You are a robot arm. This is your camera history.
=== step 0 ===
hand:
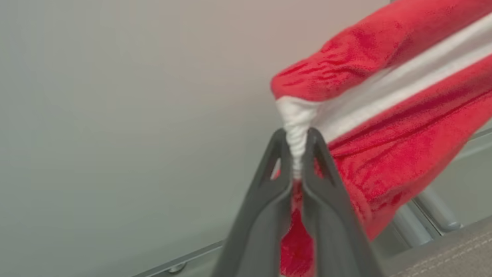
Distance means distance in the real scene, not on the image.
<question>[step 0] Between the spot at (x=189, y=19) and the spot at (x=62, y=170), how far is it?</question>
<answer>Approx. 203 mm.</answer>
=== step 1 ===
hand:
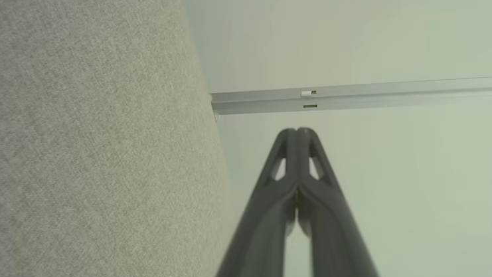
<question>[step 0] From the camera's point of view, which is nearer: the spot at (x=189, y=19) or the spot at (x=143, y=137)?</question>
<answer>The spot at (x=189, y=19).</answer>
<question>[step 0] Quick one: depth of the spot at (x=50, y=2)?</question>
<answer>Approx. 245 mm.</answer>
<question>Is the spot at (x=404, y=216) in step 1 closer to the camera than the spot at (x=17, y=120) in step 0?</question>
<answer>No.</answer>
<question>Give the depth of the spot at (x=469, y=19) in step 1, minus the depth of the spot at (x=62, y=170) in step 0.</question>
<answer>206 mm.</answer>
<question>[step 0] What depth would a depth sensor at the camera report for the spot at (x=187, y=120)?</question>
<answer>Approx. 367 mm.</answer>
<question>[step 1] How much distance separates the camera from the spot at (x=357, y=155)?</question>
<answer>Approx. 826 mm.</answer>
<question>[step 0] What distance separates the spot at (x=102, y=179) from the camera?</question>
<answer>Approx. 380 mm.</answer>
